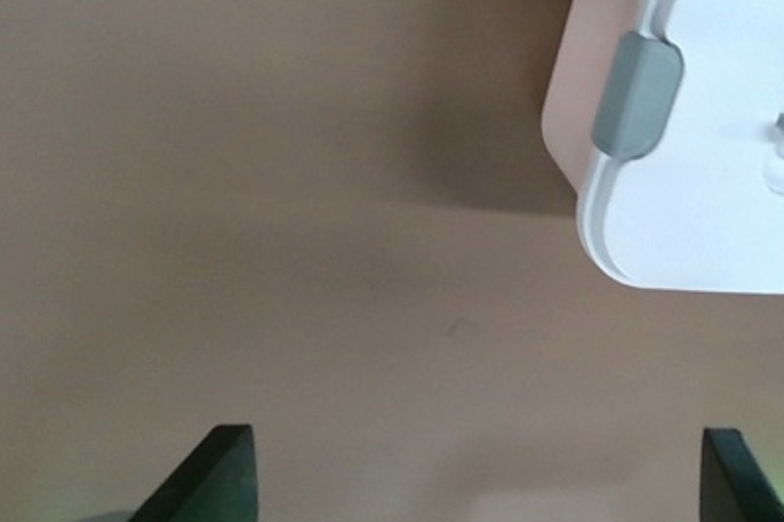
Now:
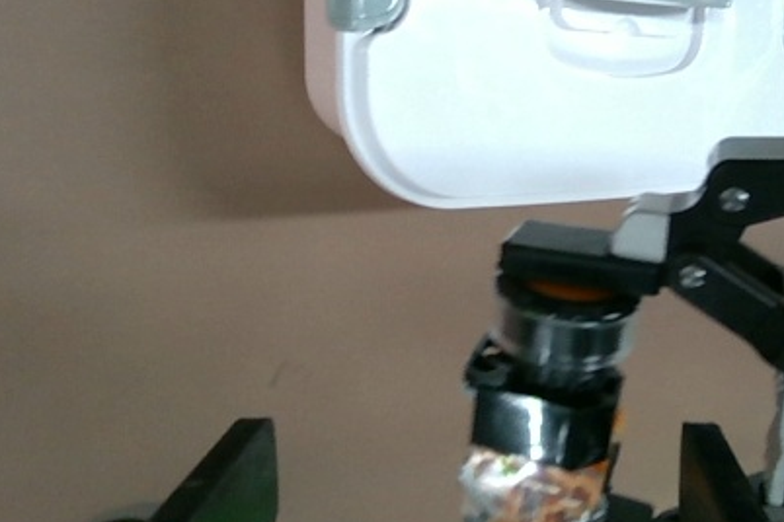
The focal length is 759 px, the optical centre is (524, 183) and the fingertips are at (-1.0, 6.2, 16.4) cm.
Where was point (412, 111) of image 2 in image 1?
[636, 221]
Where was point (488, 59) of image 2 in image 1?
[711, 183]
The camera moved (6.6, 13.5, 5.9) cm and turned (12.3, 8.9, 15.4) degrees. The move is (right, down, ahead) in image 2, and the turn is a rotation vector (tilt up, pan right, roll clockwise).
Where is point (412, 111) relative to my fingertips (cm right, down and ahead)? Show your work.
In image 1: (636, 221)
Lens distortion: small
With the camera's turn undone = (636, 221) rotated by (-12.3, -8.9, -15.4) degrees = (548, 369)
Shift in y = 369 - 111 = 258 px
Pixels from centre = 369 - 183 = 186 px
Depth = (focal length * move down - pixels from centre * move ahead) / shift = (759 * 13.5 - 186 * 5.9) / 258 = (10246.5 - 1097.4) / 258 = 9149.1 / 258 = 35.5 cm
Right of the camera = (x - centre x) * depth / focal length = (412 - 524) * 35.5 / 759 = -5.2 cm
Down from the camera = (y - centre y) * depth / focal length = (111 - 183) * 35.5 / 759 = -3.4 cm
From the fingertips = (right, down, depth) - fingertips = (-5.2, -3.4, 35.5) - (-1.0, 6.2, 16.4) = (-4.2, -9.6, 19.1) cm
Is that point where the fingertips would close? no
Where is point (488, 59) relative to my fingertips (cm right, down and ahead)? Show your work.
In image 1: (711, 183)
Lens distortion: small
With the camera's turn undone = (711, 183) rotated by (-12.3, -8.9, -15.4) degrees = (608, 311)
Shift in y = 311 - 59 = 252 px
Pixels from centre = 311 - 183 = 128 px
Depth = (focal length * move down - pixels from centre * move ahead) / shift = (759 * 13.5 - 128 * 5.9) / 252 = (10246.5 - 755.2) / 252 = 9491.3 / 252 = 37.7 cm
Right of the camera = (x - centre x) * depth / focal length = (488 - 524) * 37.7 / 759 = -1.8 cm
Down from the camera = (y - centre y) * depth / focal length = (59 - 183) * 37.7 / 759 = -6.2 cm
From the fingertips = (right, down, depth) - fingertips = (-1.8, -6.2, 37.7) - (-1.0, 6.2, 16.4) = (-0.8, -12.4, 21.3) cm
Is that point where the fingertips would close? no
